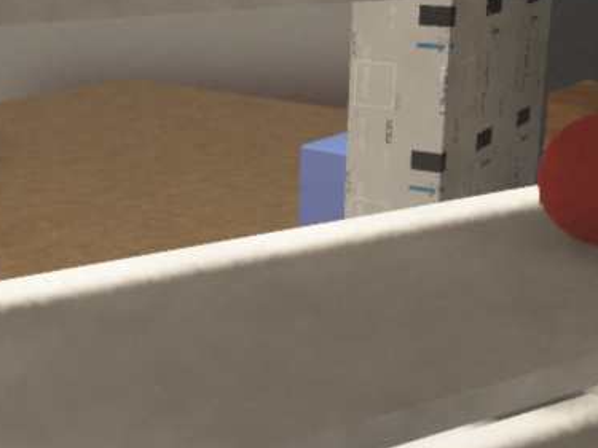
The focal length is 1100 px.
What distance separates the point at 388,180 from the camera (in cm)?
60.6

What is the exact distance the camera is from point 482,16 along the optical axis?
2.005 feet

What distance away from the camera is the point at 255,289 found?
0.424 meters

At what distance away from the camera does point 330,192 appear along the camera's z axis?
66.71 inches

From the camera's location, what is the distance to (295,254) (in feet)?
1.527
